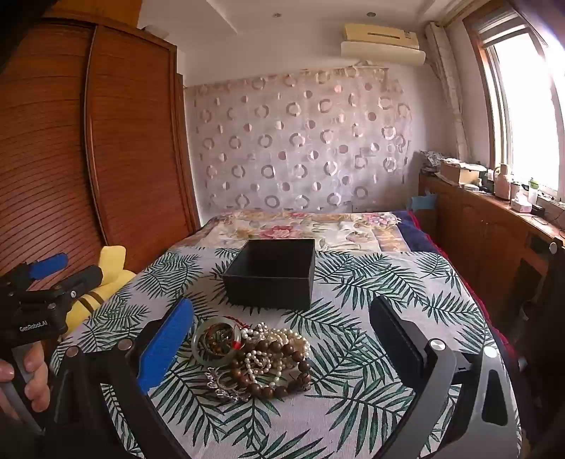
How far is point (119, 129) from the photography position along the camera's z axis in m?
0.75

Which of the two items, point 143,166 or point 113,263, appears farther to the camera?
point 143,166

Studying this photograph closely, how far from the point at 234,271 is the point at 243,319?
0.08 meters

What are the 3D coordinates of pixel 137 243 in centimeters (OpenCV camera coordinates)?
(-75.7, 2.8, 96.7)

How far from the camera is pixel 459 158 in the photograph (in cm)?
139.2

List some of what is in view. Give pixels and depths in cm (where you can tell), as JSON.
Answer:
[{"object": "leaf-print cloth", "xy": [353, 353], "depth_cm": 22.1}, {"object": "wooden cabinet", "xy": [494, 226]}, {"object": "floral bedspread", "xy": [300, 226], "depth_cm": 139.4}, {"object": "green jade bangle", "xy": [201, 348]}]

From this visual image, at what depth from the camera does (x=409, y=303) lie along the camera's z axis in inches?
10.95

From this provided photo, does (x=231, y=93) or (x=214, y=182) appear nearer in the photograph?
(x=231, y=93)

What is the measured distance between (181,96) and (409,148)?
241.7 cm

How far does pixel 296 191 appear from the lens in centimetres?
221.3

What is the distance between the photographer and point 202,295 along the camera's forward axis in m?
0.36

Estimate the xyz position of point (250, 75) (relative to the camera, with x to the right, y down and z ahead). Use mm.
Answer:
(-327, -1691, 1784)

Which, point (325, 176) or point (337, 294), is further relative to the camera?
point (325, 176)

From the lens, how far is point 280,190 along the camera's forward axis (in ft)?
7.32

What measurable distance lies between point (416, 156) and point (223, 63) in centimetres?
229.1

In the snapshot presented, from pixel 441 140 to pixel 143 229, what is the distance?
2.71m

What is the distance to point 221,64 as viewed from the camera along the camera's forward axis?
175.4 cm

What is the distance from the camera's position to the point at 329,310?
0.30 m
